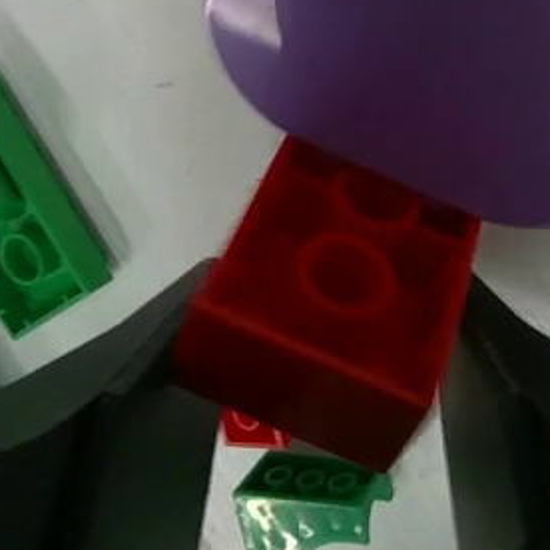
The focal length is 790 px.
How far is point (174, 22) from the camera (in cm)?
16.6
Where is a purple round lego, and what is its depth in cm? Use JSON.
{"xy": [445, 14], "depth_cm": 8.8}
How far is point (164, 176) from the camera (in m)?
0.178
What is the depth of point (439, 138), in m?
0.094
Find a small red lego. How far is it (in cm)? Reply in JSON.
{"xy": [321, 323], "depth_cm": 9.6}
